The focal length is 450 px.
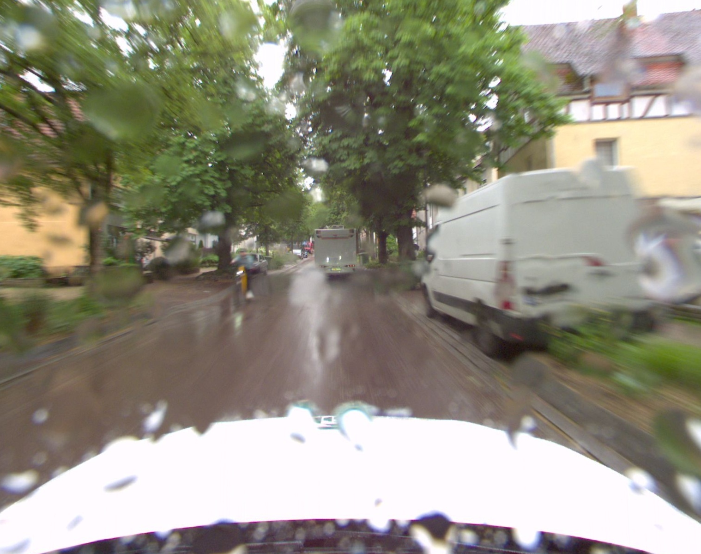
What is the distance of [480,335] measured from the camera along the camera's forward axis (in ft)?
22.3

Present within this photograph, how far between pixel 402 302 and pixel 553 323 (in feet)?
23.9

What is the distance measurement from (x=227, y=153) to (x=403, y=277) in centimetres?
922

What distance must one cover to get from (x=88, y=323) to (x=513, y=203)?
7.62 m

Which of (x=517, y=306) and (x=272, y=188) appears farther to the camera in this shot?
(x=272, y=188)

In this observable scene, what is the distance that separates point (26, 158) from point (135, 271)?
10.9 metres

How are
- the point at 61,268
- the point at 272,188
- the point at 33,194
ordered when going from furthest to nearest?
the point at 272,188
the point at 61,268
the point at 33,194

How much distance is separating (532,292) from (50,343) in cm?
711

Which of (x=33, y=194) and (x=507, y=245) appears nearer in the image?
(x=507, y=245)

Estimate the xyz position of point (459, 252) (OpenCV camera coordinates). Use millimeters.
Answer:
(1765, -416, 7465)

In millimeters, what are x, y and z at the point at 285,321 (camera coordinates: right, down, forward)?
(-1438, 918, 9605)

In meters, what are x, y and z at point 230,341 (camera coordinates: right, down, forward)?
(-2.07, 1.07, 7.60)

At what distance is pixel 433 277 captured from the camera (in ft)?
30.9

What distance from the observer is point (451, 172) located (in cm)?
2251

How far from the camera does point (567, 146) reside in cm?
1651

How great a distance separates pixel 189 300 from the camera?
14.2 meters

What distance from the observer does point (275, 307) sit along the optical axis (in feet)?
39.9

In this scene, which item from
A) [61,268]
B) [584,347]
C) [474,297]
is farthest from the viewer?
[61,268]

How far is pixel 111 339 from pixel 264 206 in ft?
70.8

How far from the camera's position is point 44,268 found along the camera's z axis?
63.9 feet

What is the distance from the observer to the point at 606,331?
5.40 m

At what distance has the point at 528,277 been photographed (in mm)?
5724
